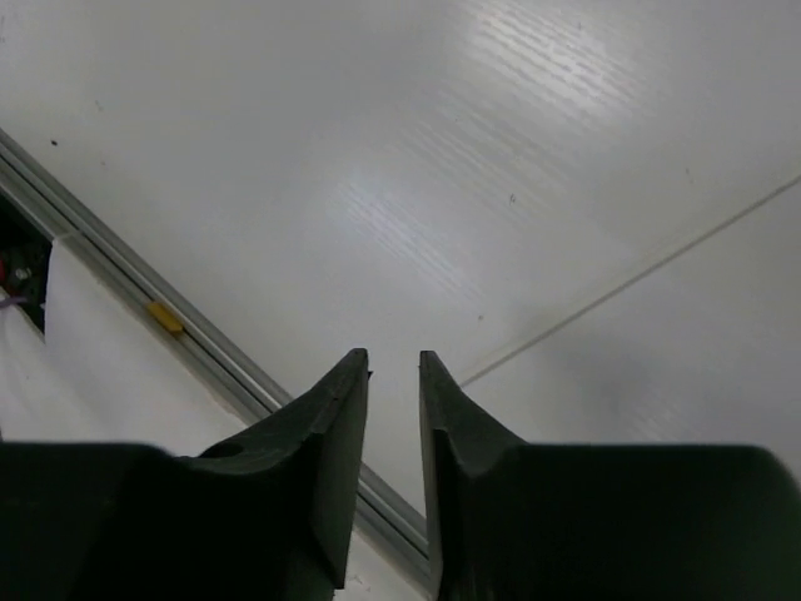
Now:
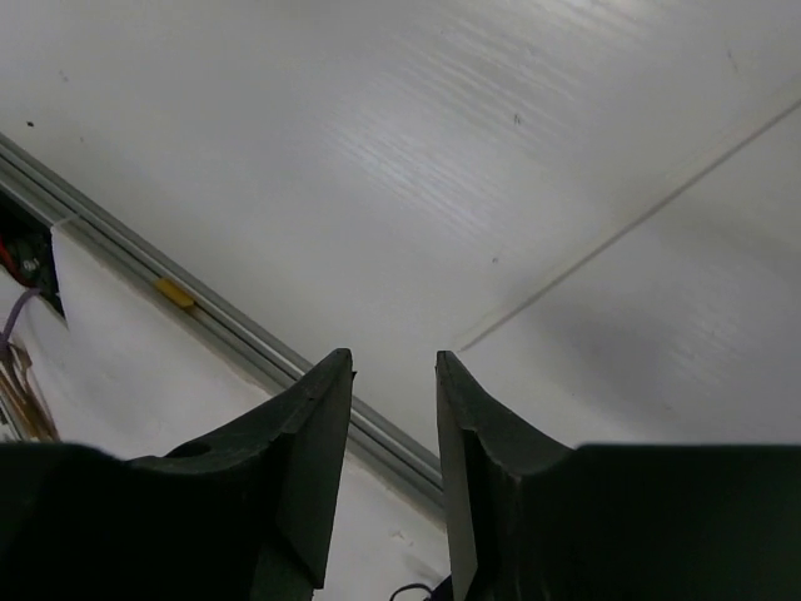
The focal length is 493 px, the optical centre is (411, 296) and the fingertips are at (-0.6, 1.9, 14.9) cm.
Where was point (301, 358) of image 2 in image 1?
[282, 391]
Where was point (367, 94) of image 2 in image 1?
[382, 160]
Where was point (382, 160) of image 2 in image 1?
[390, 219]
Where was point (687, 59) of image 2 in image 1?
[654, 169]
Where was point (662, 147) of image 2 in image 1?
[632, 236]
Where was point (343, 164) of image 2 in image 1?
[352, 218]
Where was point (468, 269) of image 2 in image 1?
[457, 323]
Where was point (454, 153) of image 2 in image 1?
[456, 221]
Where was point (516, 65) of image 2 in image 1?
[515, 155]
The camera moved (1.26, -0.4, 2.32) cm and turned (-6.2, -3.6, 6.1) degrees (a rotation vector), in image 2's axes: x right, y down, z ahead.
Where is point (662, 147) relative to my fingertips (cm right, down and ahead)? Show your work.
In image 1: (632, 236)
Lens distortion: small
With the camera's turn undone = (632, 236) rotated by (6.2, 3.6, -6.1) degrees = (665, 152)
Parallax in y = 152 - 147 = 5 px, too small to triangulate
Estimated depth ≈ 17.5 cm
Right of the camera = (x - centre x) * depth / focal length = (662 - 411) * 17.5 / 493 = 8.9 cm
Down from the camera = (y - centre y) * depth / focal length = (147 - 296) * 17.5 / 493 = -5.3 cm
Offset = (right, down, depth) - fingertips = (8.9, -5.3, 17.5) - (-0.6, 1.9, 14.9) = (9.5, -7.2, 2.6) cm
Would closing now pinch that exact spot? no
